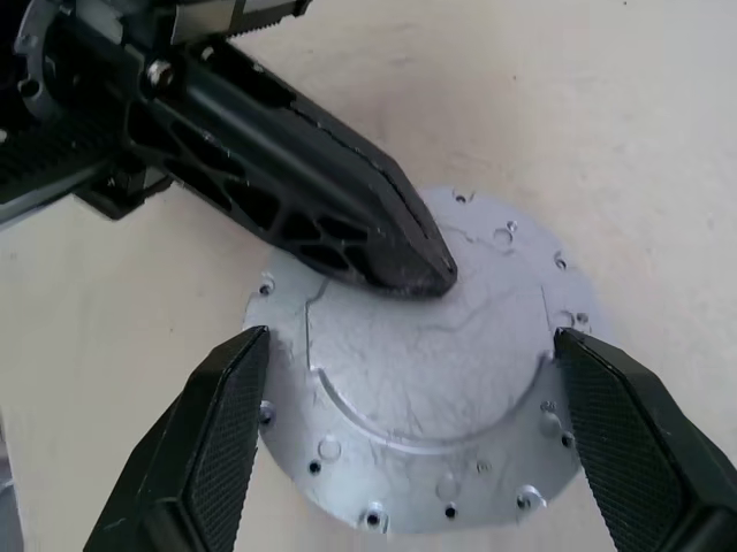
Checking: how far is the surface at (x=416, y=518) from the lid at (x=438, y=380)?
roughly 2.8 centimetres

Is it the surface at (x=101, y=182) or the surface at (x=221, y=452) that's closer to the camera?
It's the surface at (x=221, y=452).

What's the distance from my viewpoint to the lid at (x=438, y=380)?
Its depth is about 10.1 centimetres.

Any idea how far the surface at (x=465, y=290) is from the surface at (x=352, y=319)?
That's roughly 2.8 centimetres.

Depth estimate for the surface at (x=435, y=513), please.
Its depth is about 9.1 centimetres.

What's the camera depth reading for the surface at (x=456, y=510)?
I'd estimate 9.1 centimetres.

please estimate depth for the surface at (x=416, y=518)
About 9.1 centimetres.

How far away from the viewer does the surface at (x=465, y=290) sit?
It's roughly 10.8 centimetres from the lens.

